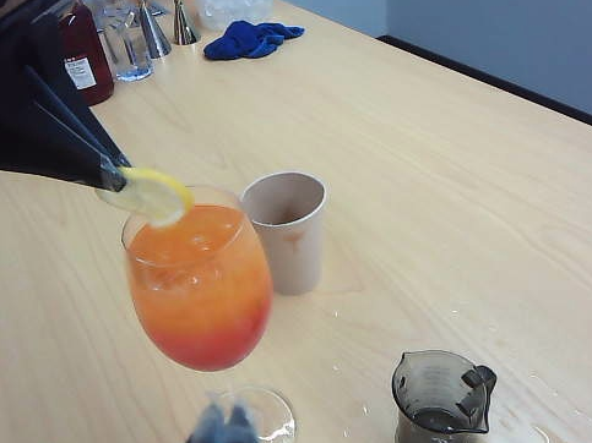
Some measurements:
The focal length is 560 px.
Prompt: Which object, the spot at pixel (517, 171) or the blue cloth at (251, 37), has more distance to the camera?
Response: blue cloth at (251, 37)

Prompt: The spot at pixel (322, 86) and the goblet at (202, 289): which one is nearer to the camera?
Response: goblet at (202, 289)

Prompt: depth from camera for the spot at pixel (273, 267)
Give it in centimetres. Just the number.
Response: 48.6

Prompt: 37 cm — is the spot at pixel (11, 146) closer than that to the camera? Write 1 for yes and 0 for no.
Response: 1

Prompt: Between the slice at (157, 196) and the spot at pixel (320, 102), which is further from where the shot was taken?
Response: spot at pixel (320, 102)

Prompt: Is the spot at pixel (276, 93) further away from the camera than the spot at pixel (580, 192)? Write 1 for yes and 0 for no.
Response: 1

